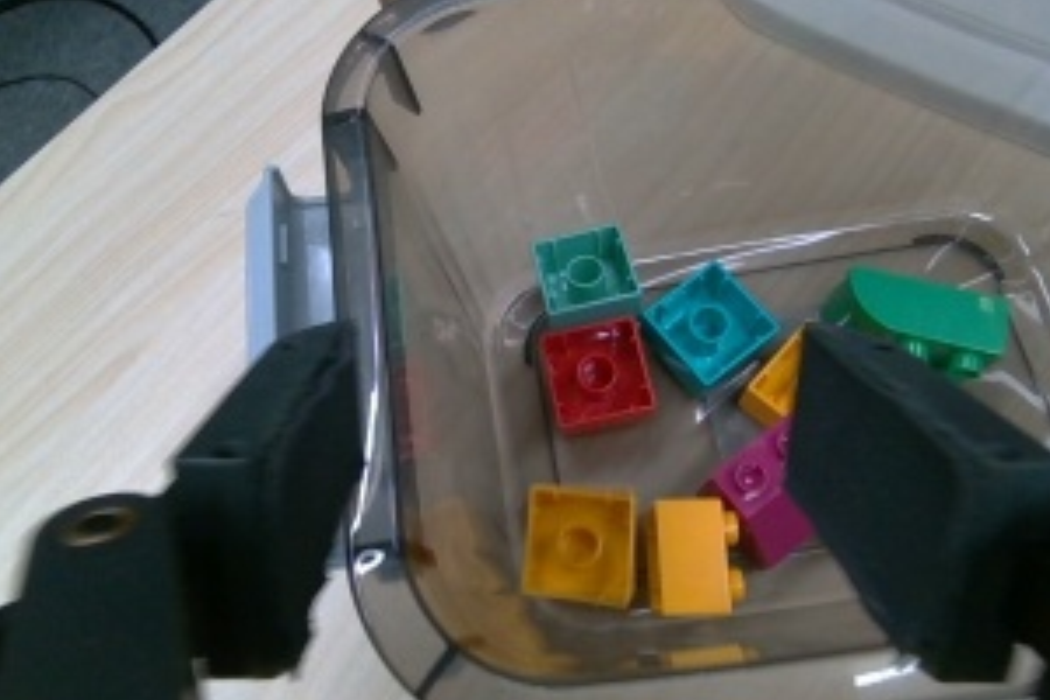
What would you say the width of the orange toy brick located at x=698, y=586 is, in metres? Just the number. 0.021
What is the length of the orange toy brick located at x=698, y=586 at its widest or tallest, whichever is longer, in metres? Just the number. 0.030
